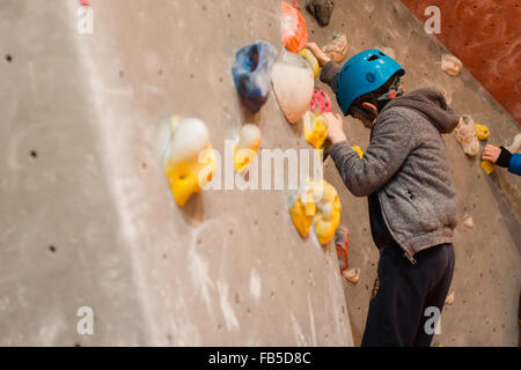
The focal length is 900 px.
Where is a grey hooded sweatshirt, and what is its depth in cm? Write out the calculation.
Location: (408, 169)
Edge pixels: (401, 97), (415, 252)
Span in the image = √((415 - 401)² + (252 - 97)²) = 156 px
Real span ≈ 54.9 cm
Depth = focal length × real span / span in the image = 900 × 54.9 / 156 = 316.7 cm
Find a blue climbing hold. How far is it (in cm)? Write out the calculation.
Location: (254, 73)
Edge pixels: (250, 110), (257, 42)
Span in the image = √((257 - 250)² + (110 - 42)²) = 68 px
Real span ≈ 21.2 cm
Depth = focal length × real span / span in the image = 900 × 21.2 / 68 = 280.6 cm
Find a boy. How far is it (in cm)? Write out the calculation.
Location: (397, 192)
Edge pixels: (376, 51), (423, 345)
Span in the image = √((423 - 376)² + (345 - 51)²) = 298 px
Real span ≈ 106.3 cm
Depth = focal length × real span / span in the image = 900 × 106.3 / 298 = 321.0 cm
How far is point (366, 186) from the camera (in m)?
3.122
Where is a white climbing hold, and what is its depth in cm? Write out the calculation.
Location: (189, 158)
Edge pixels: (182, 206), (190, 118)
Span in the image = √((190 - 182)² + (206 - 118)²) = 88 px
Real span ≈ 24.1 cm
Depth = focal length × real span / span in the image = 900 × 24.1 / 88 = 246.5 cm
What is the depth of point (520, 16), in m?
4.300
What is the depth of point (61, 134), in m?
2.322
